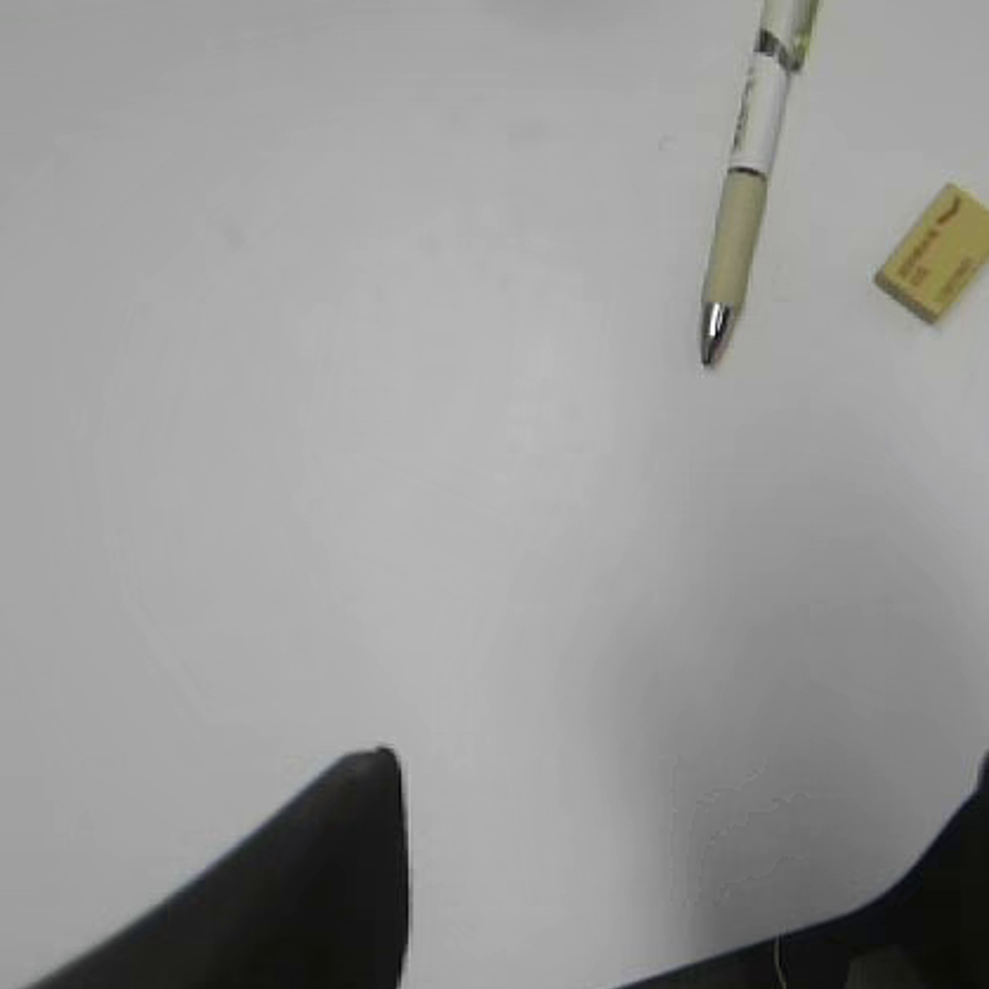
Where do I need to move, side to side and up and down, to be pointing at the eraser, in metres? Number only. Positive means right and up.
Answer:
(+0.067, +0.035)
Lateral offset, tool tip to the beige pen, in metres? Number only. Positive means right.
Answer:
+0.017
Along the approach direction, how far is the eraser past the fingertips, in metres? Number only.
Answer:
0.202
